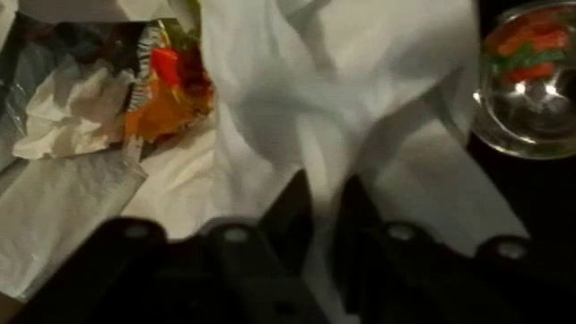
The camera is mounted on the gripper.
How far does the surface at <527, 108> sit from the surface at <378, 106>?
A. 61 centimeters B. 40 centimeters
B. 40 centimeters
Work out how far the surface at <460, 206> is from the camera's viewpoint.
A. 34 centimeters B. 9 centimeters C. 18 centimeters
C. 18 centimeters
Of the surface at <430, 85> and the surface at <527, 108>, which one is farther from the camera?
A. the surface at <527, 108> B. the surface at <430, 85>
A. the surface at <527, 108>
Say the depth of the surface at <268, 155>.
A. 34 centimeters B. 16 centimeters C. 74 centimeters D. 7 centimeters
B. 16 centimeters
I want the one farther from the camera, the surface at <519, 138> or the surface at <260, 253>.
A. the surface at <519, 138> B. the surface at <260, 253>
A. the surface at <519, 138>
